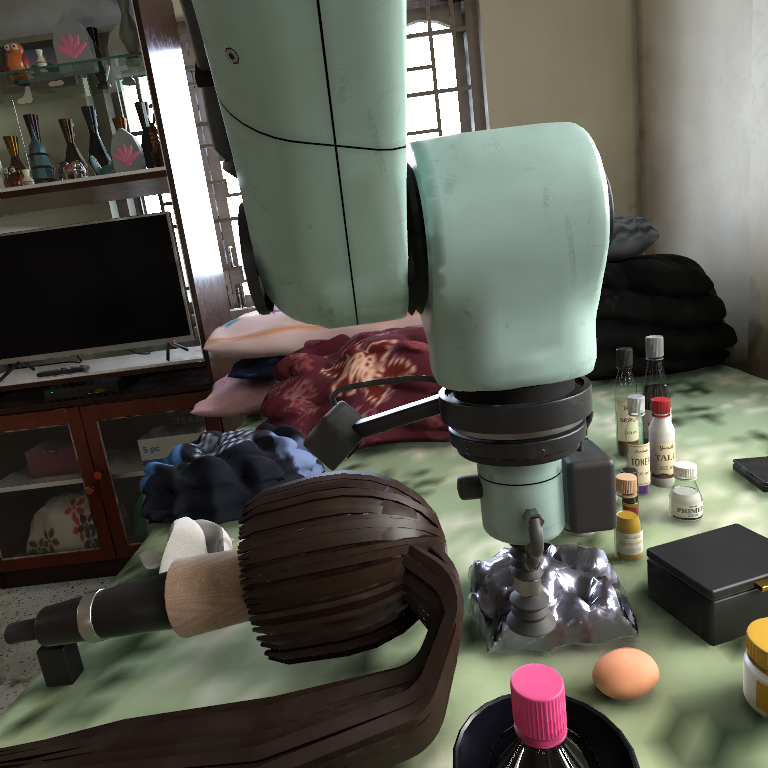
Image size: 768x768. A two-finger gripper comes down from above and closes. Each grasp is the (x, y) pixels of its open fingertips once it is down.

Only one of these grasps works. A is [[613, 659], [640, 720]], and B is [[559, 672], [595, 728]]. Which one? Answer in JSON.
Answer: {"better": "A", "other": "misses"}

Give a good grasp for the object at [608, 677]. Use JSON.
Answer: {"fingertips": [[583, 673], [671, 702]]}

